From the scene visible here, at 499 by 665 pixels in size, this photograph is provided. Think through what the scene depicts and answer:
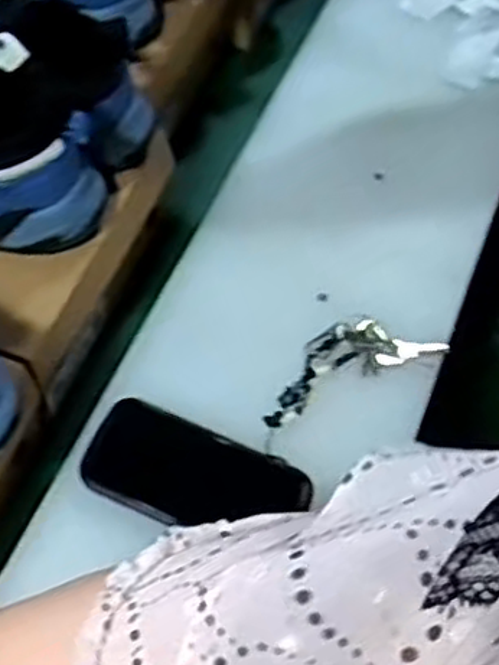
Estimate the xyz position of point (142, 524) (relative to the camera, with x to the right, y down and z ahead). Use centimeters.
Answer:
(-7.8, 13.8, 66.0)

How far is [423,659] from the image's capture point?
20.2 centimetres

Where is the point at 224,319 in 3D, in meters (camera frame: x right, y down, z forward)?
(-0.022, -0.011, 0.770)

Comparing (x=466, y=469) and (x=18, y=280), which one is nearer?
(x=466, y=469)

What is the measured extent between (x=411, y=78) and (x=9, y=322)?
1.688 feet

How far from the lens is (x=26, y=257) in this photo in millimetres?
701

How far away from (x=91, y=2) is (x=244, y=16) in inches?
9.50

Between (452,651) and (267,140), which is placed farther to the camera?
(267,140)

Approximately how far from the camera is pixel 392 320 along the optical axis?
0.811 metres

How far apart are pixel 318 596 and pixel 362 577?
1.1 centimetres

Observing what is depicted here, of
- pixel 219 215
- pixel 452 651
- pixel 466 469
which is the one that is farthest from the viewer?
pixel 219 215

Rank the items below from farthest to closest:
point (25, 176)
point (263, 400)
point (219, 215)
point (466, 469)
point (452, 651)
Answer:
point (219, 215) → point (263, 400) → point (25, 176) → point (466, 469) → point (452, 651)

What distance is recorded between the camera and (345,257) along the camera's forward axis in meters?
0.839

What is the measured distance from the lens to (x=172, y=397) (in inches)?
28.34

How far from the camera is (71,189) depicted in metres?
0.687

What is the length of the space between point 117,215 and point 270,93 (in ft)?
0.972

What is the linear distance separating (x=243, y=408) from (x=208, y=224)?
0.648 ft

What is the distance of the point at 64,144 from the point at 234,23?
40.8 cm

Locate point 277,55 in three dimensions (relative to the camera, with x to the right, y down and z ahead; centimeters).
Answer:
(3.0, -30.2, 100.9)

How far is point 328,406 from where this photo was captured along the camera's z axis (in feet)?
2.424

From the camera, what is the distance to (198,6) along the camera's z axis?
0.882 m

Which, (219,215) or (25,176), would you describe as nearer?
(25,176)

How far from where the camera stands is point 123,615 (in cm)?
28.7
